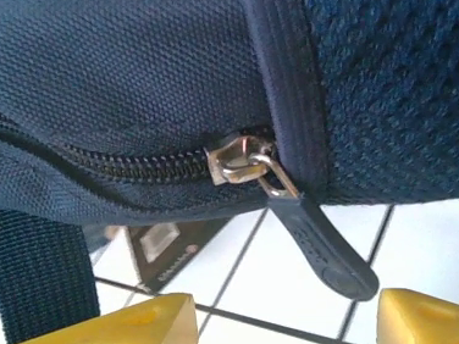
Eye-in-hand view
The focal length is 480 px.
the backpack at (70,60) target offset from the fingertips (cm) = left 3.5, up 5.0, forward 0.5
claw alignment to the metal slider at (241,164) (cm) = left 0.8, up 3.2
